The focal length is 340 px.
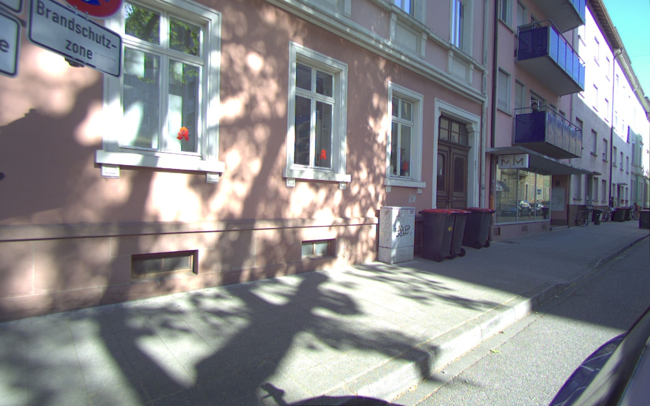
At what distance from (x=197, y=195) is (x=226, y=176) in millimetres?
490

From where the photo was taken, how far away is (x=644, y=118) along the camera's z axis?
34.5m

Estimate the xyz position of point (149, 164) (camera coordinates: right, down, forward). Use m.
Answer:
(-2.03, -0.40, 3.98)

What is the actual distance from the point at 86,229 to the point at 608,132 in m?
29.5

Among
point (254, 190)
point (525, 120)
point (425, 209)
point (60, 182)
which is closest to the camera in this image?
point (60, 182)

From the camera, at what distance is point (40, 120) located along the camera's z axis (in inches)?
133

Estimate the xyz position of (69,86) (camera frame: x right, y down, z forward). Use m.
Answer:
(-2.62, -1.13, 3.52)

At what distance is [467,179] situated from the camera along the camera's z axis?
9.85 metres

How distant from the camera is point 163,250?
13.4 feet

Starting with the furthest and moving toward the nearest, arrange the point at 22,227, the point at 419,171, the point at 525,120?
the point at 525,120
the point at 419,171
the point at 22,227

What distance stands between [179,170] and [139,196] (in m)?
0.56

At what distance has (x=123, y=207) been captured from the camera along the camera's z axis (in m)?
3.88

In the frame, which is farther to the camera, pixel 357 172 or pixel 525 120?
pixel 525 120

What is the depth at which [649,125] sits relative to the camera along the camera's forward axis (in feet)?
130

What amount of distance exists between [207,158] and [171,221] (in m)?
0.95

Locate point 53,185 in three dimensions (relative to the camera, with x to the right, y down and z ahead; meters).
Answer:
(-2.75, -0.14, 3.46)

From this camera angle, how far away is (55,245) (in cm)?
340

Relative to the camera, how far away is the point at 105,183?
148 inches

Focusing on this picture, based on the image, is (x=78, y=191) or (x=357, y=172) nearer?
(x=78, y=191)

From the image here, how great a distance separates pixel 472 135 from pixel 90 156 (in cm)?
945

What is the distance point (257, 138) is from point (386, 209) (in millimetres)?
3027

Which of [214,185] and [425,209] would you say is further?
[425,209]

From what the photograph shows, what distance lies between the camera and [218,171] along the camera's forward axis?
4624mm
